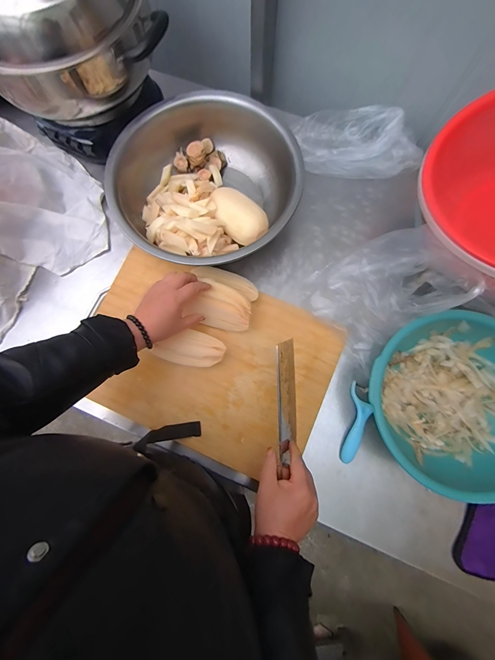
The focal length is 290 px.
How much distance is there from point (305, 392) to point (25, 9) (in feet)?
2.46

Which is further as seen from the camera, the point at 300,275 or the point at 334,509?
the point at 300,275

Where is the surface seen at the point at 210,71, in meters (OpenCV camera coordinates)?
(-0.096, -0.674, 0.753)

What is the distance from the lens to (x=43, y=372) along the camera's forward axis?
364 millimetres

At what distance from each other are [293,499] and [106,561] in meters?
0.24

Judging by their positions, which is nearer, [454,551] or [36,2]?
[36,2]

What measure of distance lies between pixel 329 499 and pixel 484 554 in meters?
0.27

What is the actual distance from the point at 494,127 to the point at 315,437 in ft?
2.07

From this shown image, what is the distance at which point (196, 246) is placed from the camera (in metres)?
0.56

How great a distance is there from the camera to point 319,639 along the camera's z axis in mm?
1091

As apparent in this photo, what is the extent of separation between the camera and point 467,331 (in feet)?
1.64

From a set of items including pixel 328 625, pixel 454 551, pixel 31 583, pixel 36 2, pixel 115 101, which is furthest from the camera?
pixel 328 625

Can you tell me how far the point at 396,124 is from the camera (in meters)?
0.60

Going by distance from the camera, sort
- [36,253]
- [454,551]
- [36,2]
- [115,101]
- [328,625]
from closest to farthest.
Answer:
[36,2] → [454,551] → [115,101] → [36,253] → [328,625]

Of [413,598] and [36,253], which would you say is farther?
[413,598]

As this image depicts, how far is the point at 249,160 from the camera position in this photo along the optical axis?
0.65 meters

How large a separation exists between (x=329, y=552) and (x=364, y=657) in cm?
46.6

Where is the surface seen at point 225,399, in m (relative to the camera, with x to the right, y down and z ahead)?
(-0.040, 0.129, 0.540)

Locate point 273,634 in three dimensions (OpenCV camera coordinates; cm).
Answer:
(2.7, 31.2, 29.6)

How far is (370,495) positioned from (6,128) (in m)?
1.14

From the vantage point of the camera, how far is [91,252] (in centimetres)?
62.8

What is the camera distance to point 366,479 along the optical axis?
53.1 cm

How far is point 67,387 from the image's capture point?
0.38 meters
